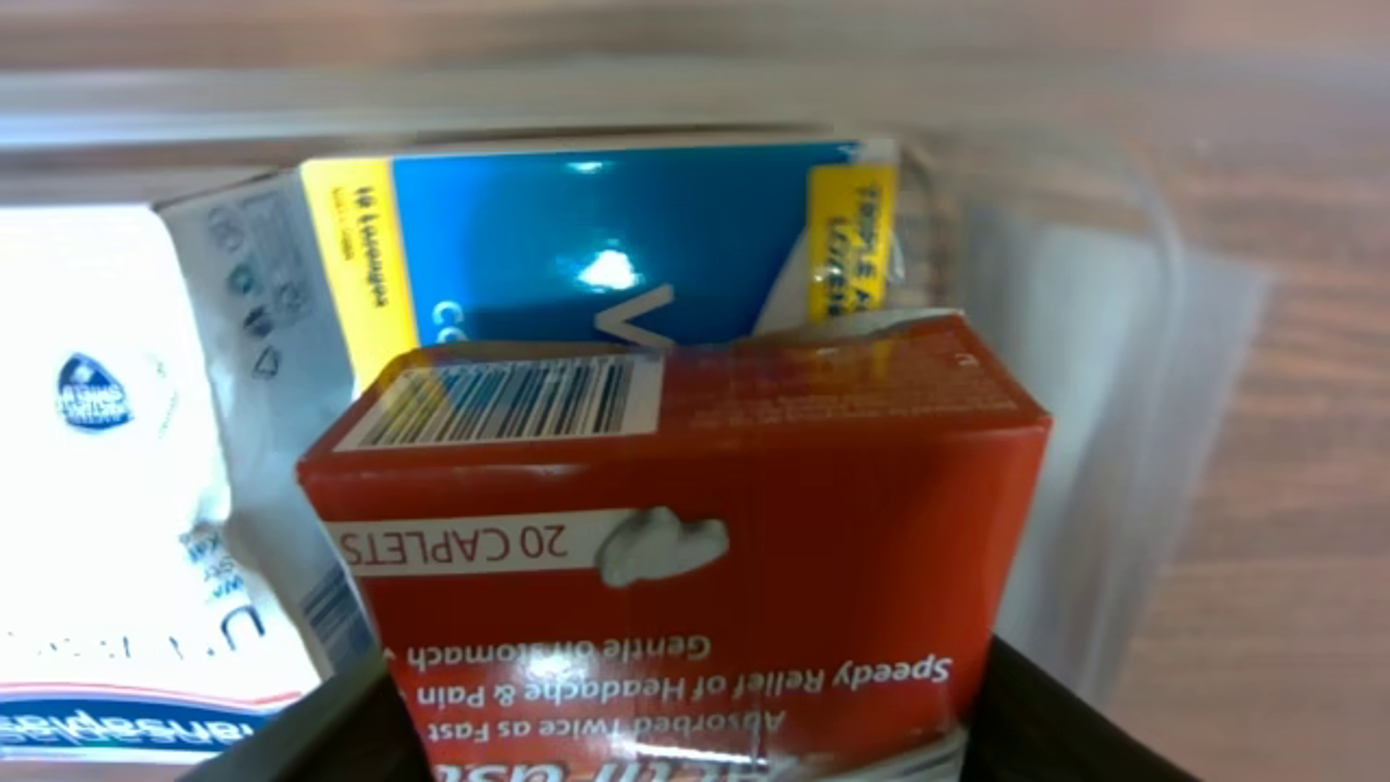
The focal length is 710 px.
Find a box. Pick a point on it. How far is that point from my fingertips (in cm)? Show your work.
Where the fingertips would meet: at (687, 646), depth: about 9.5 cm
Box: at (678, 541), depth: about 6.1 cm
Ahead = object depth - fingertip depth = 6.1 - 9.5 = -3.4 cm
Right of the fingertips: about -0.1 cm
Down from the fingertips: about -2.1 cm
Distance = sqrt(ahead^2 + right^2 + down^2) = sqrt((-3.4)^2 + (-0.1)^2 + (-2.1)^2) = 4.0 cm
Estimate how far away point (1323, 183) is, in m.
0.13
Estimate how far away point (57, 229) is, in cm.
9.2
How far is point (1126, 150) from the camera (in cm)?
12.5
